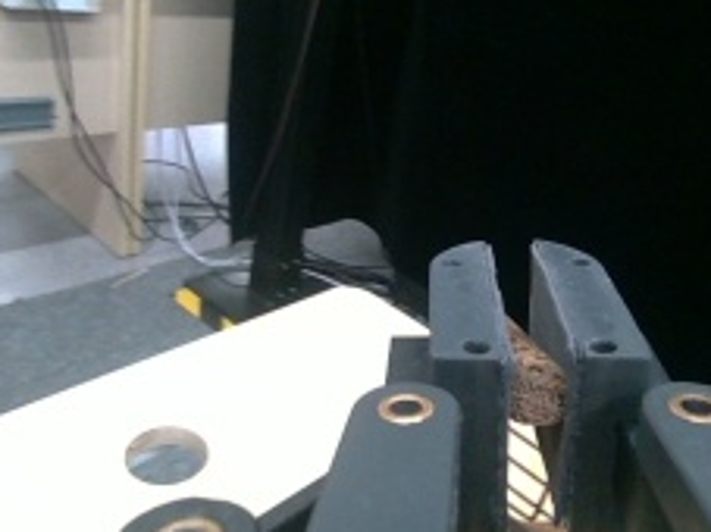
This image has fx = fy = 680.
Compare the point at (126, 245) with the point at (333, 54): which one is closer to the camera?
the point at (333, 54)
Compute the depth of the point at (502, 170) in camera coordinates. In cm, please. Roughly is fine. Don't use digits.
one hundred thirty-four centimetres
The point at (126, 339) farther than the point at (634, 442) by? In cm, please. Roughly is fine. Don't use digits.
one hundred thirty-nine centimetres
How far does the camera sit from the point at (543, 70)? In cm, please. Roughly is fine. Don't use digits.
one hundred twenty-three centimetres
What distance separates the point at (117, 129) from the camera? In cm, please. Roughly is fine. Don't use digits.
one hundred fifty-eight centimetres
